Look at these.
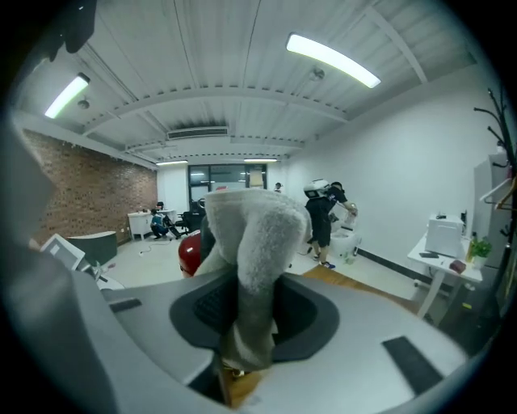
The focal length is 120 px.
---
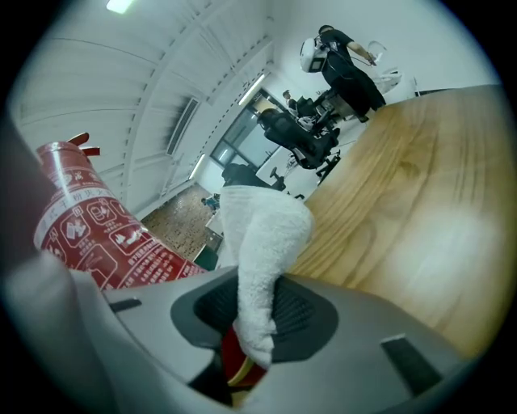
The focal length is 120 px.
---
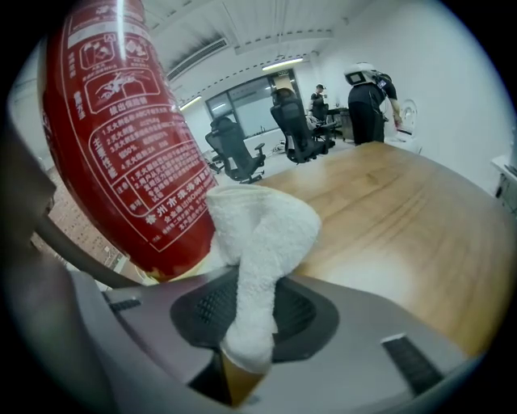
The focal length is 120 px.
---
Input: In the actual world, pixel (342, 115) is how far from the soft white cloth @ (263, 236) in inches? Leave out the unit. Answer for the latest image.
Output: 143.7
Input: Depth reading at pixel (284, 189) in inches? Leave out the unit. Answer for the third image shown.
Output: 10.7
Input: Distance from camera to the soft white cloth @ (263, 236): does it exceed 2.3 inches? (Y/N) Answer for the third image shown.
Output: Y
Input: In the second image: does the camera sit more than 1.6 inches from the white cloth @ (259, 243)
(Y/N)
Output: Y
